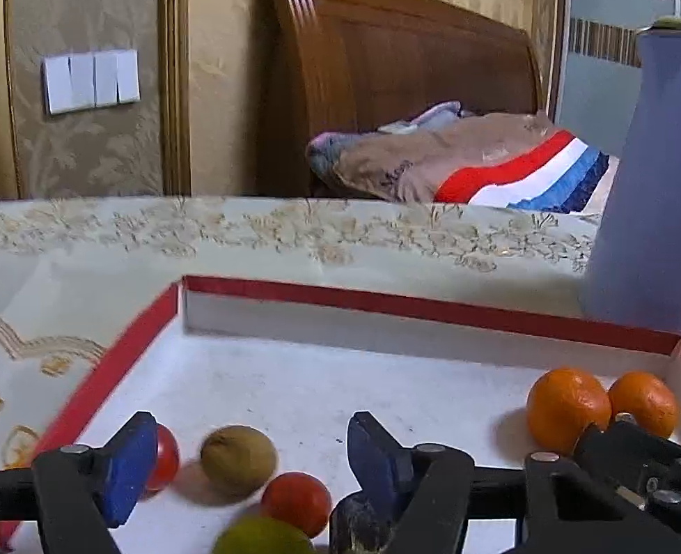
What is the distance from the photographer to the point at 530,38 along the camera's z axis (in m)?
2.325

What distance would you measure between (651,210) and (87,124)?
0.815 m

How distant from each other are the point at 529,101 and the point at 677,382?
233.6cm

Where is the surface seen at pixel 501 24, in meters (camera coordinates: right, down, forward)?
(0.741, -1.095, 2.024)

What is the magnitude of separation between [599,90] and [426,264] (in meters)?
3.457

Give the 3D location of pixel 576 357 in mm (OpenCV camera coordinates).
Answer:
(144, 46, 291)

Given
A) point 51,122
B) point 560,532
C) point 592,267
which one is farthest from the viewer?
point 51,122

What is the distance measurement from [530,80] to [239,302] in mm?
2452

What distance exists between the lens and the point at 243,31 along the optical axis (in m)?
1.030

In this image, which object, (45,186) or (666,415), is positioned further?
(45,186)

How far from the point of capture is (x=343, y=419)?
0.245 meters

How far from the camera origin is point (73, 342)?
0.273 m

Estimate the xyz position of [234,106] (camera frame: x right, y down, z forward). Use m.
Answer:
(-0.221, -0.372, 1.075)

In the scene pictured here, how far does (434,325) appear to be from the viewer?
290mm

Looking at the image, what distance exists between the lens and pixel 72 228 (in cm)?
42.2

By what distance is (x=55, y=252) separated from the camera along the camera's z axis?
371 mm

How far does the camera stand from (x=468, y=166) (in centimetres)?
108.5

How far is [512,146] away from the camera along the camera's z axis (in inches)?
54.78

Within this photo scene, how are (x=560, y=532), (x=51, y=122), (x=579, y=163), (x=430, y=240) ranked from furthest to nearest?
(x=579, y=163) > (x=51, y=122) > (x=430, y=240) > (x=560, y=532)

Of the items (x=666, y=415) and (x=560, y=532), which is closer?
(x=560, y=532)

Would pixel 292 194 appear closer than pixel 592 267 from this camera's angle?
No

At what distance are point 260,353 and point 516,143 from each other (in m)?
1.360

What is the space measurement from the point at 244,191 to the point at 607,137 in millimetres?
3006
